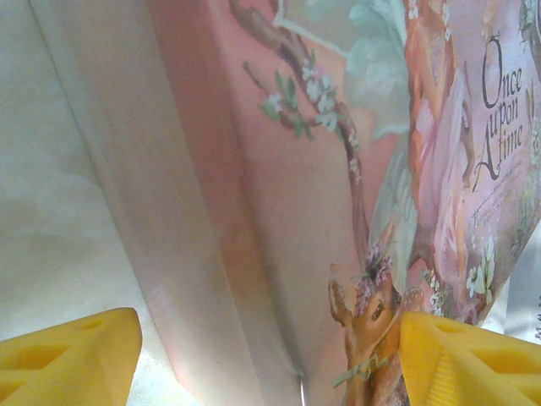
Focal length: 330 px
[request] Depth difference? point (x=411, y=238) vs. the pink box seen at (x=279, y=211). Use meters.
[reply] roughly 0.033 m
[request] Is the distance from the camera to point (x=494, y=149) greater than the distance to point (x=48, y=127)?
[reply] yes
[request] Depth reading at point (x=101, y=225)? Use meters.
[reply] roughly 0.117 m
